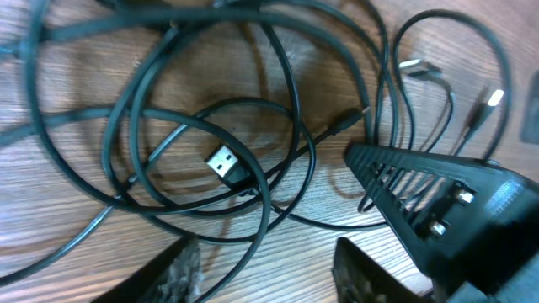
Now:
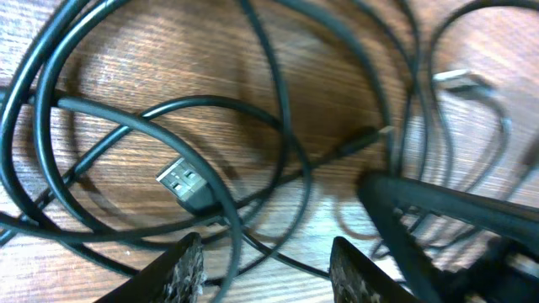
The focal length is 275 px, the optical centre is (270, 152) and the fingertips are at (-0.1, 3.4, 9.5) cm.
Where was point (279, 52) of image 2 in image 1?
[288, 59]
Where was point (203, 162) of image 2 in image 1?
[242, 147]
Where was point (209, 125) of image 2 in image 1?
[240, 118]
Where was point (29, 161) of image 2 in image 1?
[117, 158]
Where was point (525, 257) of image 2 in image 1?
[466, 191]
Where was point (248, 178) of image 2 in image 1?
[266, 157]
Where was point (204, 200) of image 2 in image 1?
[238, 177]
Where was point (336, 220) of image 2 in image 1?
[330, 184]
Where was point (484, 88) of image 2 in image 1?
[435, 72]
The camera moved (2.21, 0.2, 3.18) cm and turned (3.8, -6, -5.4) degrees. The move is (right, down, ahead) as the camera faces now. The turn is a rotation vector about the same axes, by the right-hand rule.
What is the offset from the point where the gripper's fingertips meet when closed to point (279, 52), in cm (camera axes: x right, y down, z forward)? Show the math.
Match in image 1: (288, 59)
Lens distortion: small
Corrected for the turn = (288, 59) rotated by (-3.8, 6, 5.4) degrees = (324, 81)
Shift in x = 324 − 279 = 45 px
Pixels from centre = 324 − 270 = 54 px
Depth = (focal length × move right − pixels from centre × move ahead) / shift = (275 × 2.21 − 54 × 3.18) / 45 = (607.75 − 171.72) / 45 = 436.03 / 45 = 9.7 cm
Right of the camera = (x − centre x) × depth / focal length = (279 − 270) × 9.7 / 275 = 0.3 cm
Down from the camera = (y − centre y) × depth / focal length = (52 − 152) × 9.7 / 275 = -3.5 cm
From the fingertips = (right, down, depth) − fingertips = (0.3, -3.5, 9.7) − (-0.1, 3.4, 9.5) = (0.4, -6.9, 0.2) cm
Between the fingers? no
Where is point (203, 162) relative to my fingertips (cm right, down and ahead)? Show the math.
Match in image 1: (242, 147)
Lens distortion: small
Corrected for the turn = (242, 147) rotated by (-3.8, 6, 5.4) degrees = (271, 164)
Shift in x = 271 − 203 = 68 px
Pixels from centre = 271 − 270 = 1 px
Depth = (focal length × move right − pixels from centre × move ahead) / shift = (275 × 2.21 − 1 × 3.18) / 68 = (607.75 − 3.18) / 68 = 604.57 / 68 = 8.9 cm
Right of the camera = (x − centre x) × depth / focal length = (203 − 270) × 8.9 / 275 = -2.2 cm
Down from the camera = (y − centre y) × depth / focal length = (162 − 152) × 8.9 / 275 = 0.3 cm
From the fingertips = (right, down, depth) − fingertips = (-2.2, 0.3, 8.9) − (-0.1, 3.4, 9.5) = (-2.1, -3.1, -0.6) cm
Between the fingers? no
